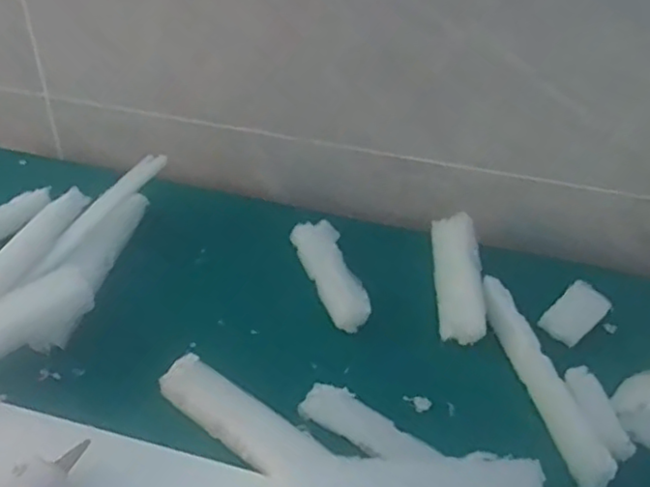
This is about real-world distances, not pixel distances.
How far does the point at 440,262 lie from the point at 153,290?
0.23 metres

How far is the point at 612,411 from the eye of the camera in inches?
18.18

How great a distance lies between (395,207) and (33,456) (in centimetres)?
38.6

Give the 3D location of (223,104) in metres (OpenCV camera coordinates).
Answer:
(-0.096, -0.131, 0.645)

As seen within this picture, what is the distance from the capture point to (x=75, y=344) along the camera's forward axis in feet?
1.63

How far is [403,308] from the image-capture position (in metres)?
0.53

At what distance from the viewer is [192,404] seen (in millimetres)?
446

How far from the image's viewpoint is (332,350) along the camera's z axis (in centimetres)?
50.7

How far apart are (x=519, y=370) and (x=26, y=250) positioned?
1.258 ft

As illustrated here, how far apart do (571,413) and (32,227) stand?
0.43 meters

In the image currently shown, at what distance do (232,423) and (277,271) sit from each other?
16.5cm

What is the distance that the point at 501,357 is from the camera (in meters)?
0.50

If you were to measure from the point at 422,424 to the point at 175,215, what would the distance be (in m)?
0.30

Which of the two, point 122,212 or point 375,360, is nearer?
point 375,360

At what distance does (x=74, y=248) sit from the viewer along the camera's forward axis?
535 mm

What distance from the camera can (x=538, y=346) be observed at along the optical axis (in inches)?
19.44

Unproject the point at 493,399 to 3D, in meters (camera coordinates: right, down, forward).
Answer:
(0.119, 0.110, 0.479)

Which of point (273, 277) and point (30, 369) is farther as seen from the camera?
point (273, 277)

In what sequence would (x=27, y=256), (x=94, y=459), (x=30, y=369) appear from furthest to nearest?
(x=27, y=256) > (x=30, y=369) > (x=94, y=459)

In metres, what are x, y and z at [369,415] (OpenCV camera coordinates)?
(0.029, 0.115, 0.455)

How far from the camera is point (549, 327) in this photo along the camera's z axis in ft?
1.73

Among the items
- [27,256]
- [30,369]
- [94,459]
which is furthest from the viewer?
[27,256]
